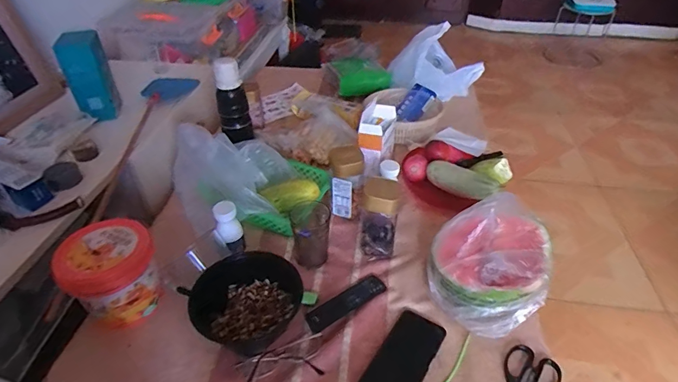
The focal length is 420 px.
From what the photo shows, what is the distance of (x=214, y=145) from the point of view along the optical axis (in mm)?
843

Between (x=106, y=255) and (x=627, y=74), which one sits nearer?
(x=106, y=255)

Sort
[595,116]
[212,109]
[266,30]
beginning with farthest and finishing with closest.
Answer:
[595,116]
[266,30]
[212,109]

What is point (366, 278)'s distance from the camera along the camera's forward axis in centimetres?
73.6

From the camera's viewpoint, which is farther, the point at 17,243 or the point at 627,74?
the point at 627,74

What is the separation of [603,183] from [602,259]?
1.429ft

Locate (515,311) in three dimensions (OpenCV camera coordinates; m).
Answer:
(0.259, 0.178, 0.612)

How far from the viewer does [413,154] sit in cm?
94.2

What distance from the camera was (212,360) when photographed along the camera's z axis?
617mm

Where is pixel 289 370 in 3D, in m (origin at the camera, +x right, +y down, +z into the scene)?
(-0.072, 0.261, 0.604)

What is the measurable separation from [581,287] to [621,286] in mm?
128

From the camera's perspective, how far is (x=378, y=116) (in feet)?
3.02

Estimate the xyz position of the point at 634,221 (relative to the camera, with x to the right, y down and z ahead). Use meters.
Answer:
(1.064, 0.110, 1.496)

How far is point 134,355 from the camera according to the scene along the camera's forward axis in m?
0.63

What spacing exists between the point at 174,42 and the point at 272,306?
0.96m

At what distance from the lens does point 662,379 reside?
104.9 centimetres

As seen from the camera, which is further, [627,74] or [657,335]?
[627,74]

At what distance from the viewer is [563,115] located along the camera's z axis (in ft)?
6.76

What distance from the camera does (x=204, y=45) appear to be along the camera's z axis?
1276 mm

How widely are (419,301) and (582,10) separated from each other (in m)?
2.44

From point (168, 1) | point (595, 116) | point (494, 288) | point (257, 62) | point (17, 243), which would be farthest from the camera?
point (595, 116)

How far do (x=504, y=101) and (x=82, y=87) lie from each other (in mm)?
1885

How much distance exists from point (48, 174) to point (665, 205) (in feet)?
6.28
